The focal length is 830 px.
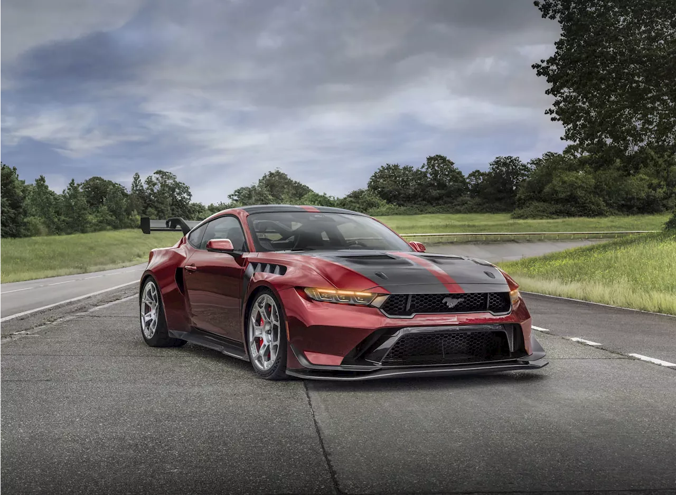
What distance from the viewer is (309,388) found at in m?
6.34

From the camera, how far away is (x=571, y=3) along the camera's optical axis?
3275 centimetres

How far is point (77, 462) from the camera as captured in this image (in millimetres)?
4207

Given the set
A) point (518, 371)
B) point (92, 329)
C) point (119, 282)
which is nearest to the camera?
point (518, 371)

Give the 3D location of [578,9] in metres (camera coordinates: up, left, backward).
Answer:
(9.30, -9.36, -32.41)

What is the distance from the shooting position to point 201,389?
6270mm

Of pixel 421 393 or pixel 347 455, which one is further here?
pixel 421 393

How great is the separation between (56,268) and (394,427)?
50954mm

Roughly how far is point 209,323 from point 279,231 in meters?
1.05

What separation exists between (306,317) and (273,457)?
69.5 inches

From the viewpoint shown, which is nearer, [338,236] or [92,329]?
[338,236]

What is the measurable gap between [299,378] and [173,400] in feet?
3.13

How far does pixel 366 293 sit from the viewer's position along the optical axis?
19.4 feet

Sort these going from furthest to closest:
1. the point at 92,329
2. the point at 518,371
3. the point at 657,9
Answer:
the point at 657,9 → the point at 92,329 → the point at 518,371

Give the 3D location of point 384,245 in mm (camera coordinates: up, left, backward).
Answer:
(21, -417, -7496)

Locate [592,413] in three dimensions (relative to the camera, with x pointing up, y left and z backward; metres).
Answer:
(-1.08, -1.64, -5.37)

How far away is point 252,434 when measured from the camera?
15.8 feet

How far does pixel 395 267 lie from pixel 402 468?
234 centimetres

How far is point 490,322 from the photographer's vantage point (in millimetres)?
6145

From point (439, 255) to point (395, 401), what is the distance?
5.07ft

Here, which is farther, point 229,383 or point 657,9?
point 657,9

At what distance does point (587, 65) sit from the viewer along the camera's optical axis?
106 feet

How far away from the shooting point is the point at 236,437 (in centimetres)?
475
